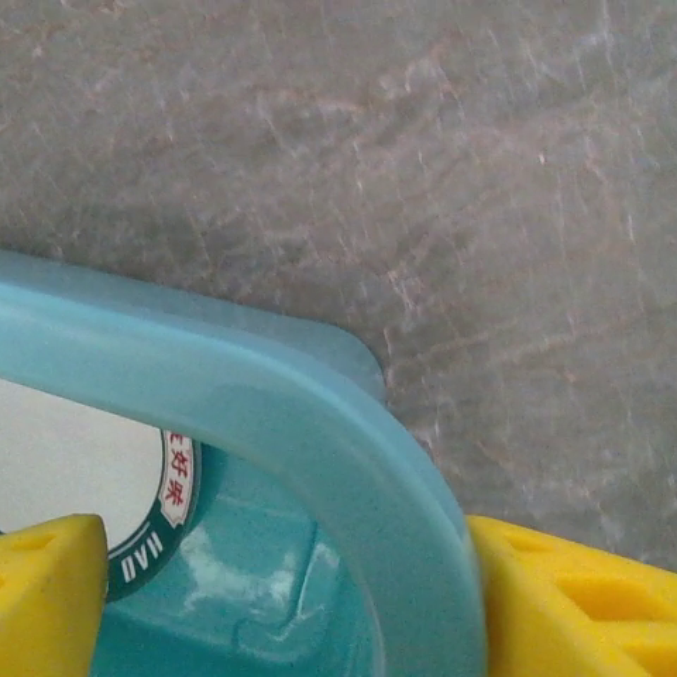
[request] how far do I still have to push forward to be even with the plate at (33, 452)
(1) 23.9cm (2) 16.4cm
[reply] 2
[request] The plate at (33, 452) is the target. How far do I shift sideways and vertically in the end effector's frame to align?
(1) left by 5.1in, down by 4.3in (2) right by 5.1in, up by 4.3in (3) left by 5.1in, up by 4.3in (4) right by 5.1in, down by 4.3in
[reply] 1
